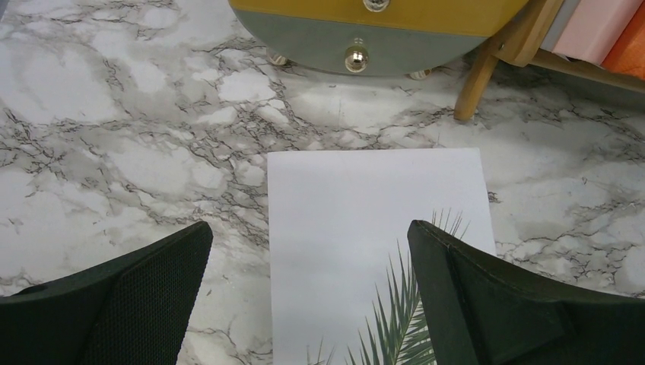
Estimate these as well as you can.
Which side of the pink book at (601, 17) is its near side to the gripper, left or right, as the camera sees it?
left
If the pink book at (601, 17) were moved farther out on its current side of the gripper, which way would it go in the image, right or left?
right
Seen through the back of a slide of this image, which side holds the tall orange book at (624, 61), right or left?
left
